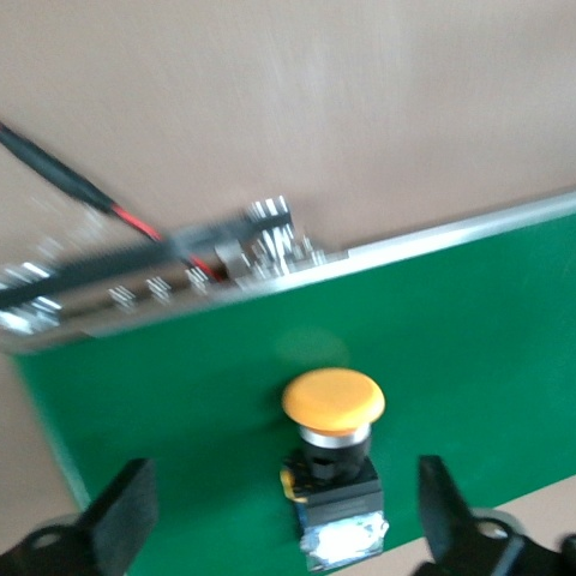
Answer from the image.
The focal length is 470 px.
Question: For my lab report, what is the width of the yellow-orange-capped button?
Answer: 2.8 cm

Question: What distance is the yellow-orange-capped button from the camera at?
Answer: 18.7 cm

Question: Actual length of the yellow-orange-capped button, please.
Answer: 4.2 cm

